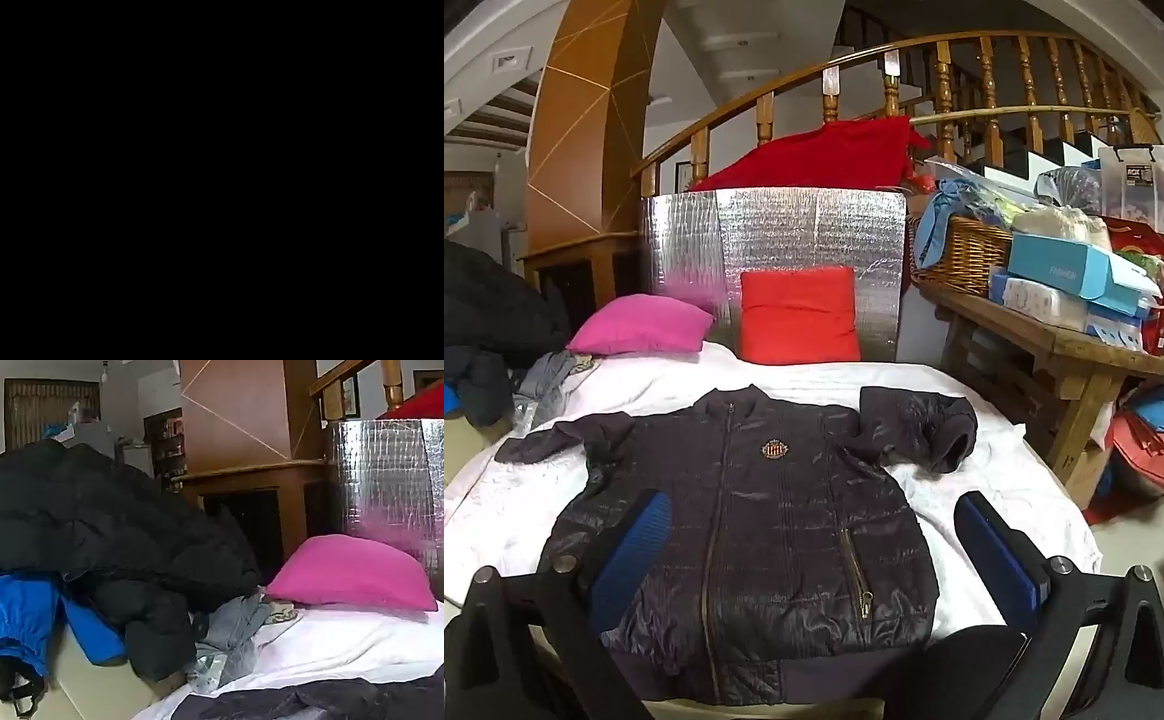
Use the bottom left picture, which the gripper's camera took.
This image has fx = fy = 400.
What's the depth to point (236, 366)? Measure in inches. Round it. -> 48in.
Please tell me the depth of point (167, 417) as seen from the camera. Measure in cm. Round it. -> 518cm.
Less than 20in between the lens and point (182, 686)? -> No.
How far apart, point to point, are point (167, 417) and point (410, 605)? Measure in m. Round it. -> 4.87m.
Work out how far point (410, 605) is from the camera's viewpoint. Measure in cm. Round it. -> 82cm.
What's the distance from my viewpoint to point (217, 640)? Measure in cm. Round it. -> 85cm.
